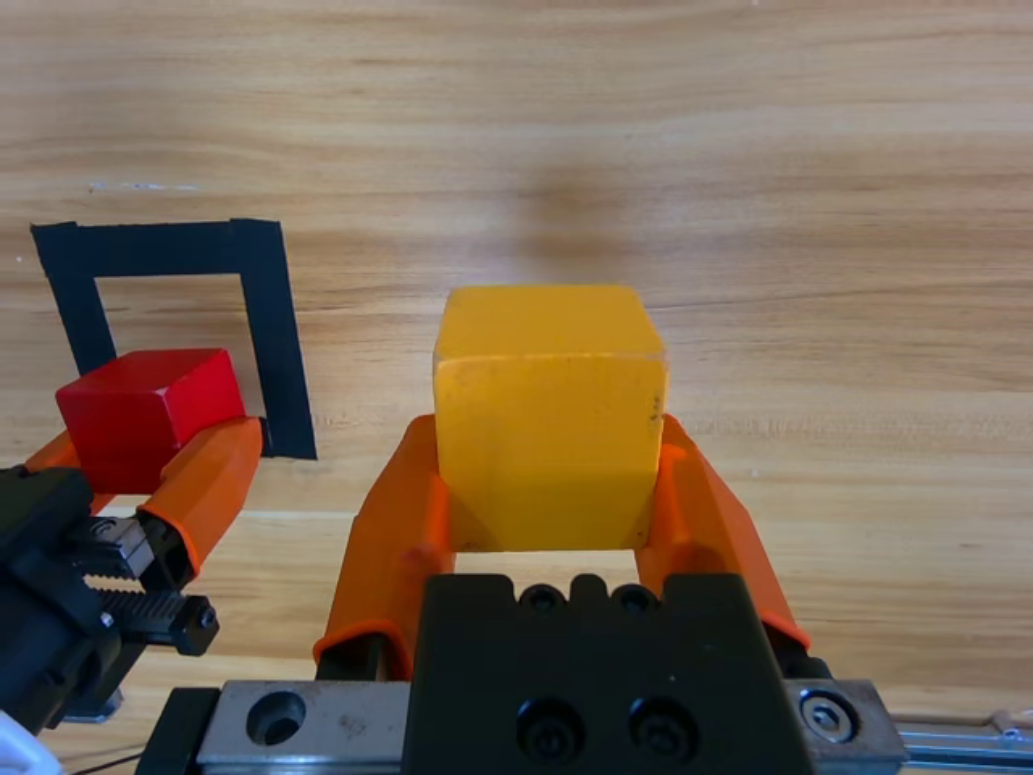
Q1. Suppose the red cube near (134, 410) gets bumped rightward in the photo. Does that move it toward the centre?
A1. yes

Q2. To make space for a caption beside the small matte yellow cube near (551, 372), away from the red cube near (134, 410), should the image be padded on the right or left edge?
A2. right

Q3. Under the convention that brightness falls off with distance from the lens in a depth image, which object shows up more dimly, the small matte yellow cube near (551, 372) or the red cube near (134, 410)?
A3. the red cube

